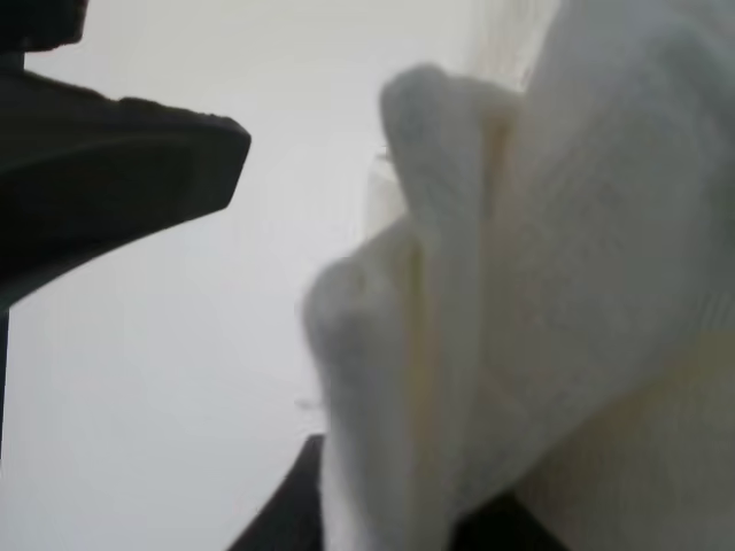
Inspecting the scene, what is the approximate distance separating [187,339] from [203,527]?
0.349 ft

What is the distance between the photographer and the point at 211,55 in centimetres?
38.5

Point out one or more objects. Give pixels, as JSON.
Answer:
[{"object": "bunched towel", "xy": [551, 288]}]

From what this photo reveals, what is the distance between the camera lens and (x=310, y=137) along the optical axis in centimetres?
32.6

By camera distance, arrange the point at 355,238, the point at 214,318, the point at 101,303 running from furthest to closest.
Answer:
the point at 101,303 → the point at 214,318 → the point at 355,238

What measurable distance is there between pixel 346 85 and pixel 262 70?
6.5 cm

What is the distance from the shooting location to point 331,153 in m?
0.316

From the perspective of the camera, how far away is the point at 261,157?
1.161ft

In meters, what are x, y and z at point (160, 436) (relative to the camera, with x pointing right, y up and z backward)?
(-0.125, -0.095, -0.425)

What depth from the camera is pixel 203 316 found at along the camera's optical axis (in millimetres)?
390

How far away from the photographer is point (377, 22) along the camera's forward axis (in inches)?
11.63

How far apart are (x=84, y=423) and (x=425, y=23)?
1.233ft

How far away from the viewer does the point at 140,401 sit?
441 mm

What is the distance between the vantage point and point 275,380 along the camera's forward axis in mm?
344

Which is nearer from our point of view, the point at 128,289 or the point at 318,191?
the point at 318,191

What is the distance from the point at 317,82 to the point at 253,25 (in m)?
0.064

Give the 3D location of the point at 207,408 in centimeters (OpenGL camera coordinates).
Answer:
(-8.9, -7.1, -38.8)

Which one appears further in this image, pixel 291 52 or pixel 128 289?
pixel 128 289
